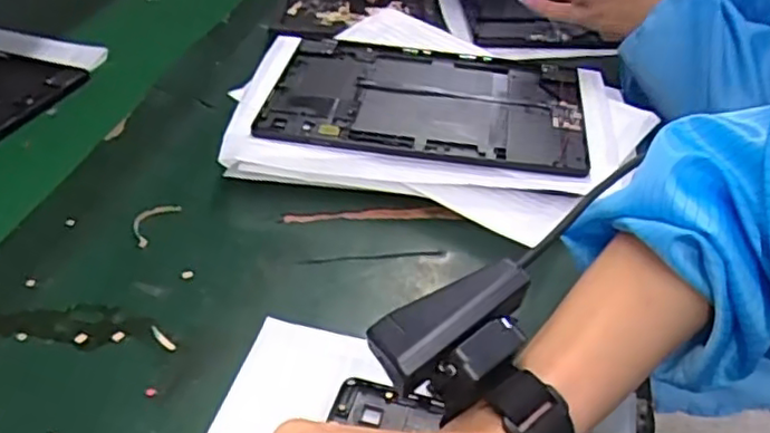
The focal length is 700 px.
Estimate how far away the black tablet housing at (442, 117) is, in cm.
55.1
